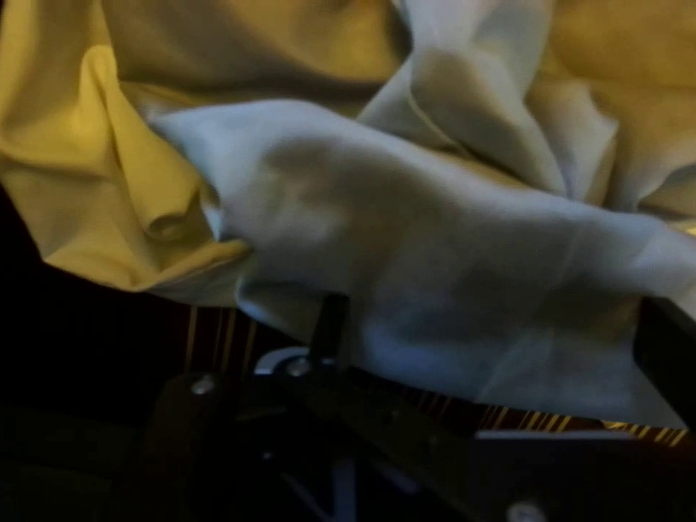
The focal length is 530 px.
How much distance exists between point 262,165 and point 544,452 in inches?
3.66

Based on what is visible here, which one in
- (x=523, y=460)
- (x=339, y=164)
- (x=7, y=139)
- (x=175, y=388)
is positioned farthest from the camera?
(x=7, y=139)

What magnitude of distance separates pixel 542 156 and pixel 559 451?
0.076m

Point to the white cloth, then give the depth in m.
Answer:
(446,225), 0.135 m

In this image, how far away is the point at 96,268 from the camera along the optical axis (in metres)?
0.185

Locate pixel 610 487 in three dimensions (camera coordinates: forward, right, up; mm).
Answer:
(81, 41, -36)

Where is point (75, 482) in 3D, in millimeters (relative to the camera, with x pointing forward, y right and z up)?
(154, -75, -61)

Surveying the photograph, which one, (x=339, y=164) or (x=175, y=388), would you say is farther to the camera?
(x=339, y=164)

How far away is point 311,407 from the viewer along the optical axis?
0.102 meters

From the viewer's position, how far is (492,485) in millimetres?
72

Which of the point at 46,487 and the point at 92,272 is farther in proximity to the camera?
the point at 92,272

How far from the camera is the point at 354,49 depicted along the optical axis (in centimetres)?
14.8

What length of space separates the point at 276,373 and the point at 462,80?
0.261ft

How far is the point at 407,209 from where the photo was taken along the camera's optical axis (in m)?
0.137

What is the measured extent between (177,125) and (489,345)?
0.110 m

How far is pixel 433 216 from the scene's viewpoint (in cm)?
13.5

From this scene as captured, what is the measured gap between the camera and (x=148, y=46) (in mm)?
155

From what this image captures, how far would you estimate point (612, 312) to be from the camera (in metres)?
0.151
